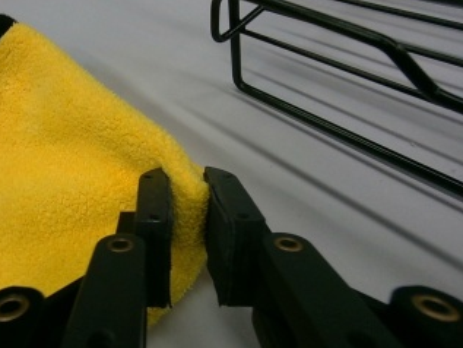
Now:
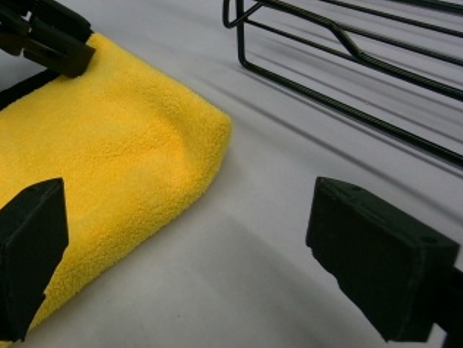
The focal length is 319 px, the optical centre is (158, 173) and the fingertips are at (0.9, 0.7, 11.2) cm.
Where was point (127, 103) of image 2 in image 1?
[79, 147]
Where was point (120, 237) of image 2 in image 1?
out of view
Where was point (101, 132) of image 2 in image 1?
[43, 191]
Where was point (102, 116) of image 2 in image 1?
[46, 165]
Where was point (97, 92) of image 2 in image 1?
[34, 128]
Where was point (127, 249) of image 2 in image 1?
out of view
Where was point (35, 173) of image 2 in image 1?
out of view
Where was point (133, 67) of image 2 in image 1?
[81, 93]
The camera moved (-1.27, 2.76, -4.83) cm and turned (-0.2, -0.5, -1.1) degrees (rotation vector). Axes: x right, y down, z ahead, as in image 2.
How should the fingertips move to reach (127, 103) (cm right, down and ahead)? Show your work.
In image 1: (79, 147)
Lens distortion: small
Corrected for the turn = (79, 147) rotated by (0.2, 0.5, 1.1) degrees = (82, 144)
Shift in x = 82 - 127 = -45 px
Pixels from centre = 82 - 158 = -76 px
Depth = (focal length * move right - pixels from centre * move ahead) / shift = (319 * (-1.27) - (-76) * (-4.83)) / (-45) = (-405.13 - 367.08) / (-45) = -772.21 / (-45) = 17.2 cm
Right of the camera = (x - centre x) * depth / focal length = (127 - 158) * 17.2 / 319 = -1.7 cm
Down from the camera = (y - centre y) * depth / focal length = (103 - 173) * 17.2 / 319 = -3.8 cm
Offset = (right, down, depth) - fingertips = (-1.7, -3.8, 17.2) - (0.9, 0.7, 11.2) = (-2.6, -4.5, 6.0) cm
Between the fingers? no
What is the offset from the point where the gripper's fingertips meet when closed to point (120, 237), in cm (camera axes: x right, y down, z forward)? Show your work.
In image 1: out of view, so can't triangulate
Depth ≈ 14.1 cm
Right of the camera = (x - centre x) * depth / focal length = (120 - 158) * 14.1 / 319 = -1.7 cm
Down from the camera = (y - centre y) * depth / focal length = (237 - 173) * 14.1 / 319 = 2.8 cm
Offset = (right, down, depth) - fingertips = (-1.7, 2.8, 14.1) - (0.9, 0.7, 11.2) = (-2.6, 2.1, 2.9) cm
Between the fingers? no
